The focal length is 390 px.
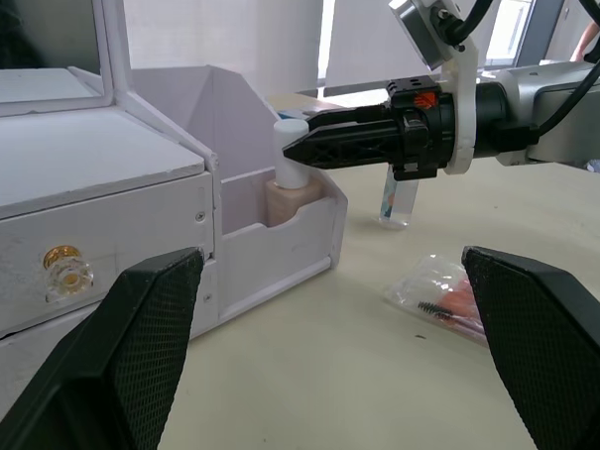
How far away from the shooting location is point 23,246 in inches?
5.97

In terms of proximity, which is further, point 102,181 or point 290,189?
point 290,189

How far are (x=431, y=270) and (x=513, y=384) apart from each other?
10.07 inches

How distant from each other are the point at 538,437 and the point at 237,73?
1.073 ft

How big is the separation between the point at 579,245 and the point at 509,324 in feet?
1.227

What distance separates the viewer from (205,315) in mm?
238

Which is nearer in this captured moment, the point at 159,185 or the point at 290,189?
the point at 159,185

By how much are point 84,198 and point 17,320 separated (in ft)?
0.189

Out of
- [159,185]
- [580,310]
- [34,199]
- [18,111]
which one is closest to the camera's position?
[580,310]

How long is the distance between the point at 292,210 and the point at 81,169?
0.149 m

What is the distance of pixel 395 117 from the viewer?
0.250 metres

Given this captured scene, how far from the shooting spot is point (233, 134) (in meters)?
0.351

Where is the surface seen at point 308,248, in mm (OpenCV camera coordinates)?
(6, 17, 294)

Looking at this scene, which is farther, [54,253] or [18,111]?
[18,111]

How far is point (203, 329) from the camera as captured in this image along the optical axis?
242 millimetres

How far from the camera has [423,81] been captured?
254 mm

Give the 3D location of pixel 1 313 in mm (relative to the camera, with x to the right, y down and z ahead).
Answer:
(-120, 36, 155)

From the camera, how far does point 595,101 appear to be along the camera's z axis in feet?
0.731

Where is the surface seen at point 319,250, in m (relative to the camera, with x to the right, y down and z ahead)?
(0.015, 0.019, 0.305)

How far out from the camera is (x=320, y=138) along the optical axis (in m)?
0.253

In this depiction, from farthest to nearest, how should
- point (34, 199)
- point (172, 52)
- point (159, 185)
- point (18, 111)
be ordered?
point (172, 52)
point (18, 111)
point (159, 185)
point (34, 199)

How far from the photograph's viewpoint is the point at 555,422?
0.068 metres

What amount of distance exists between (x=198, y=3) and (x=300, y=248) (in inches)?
28.36
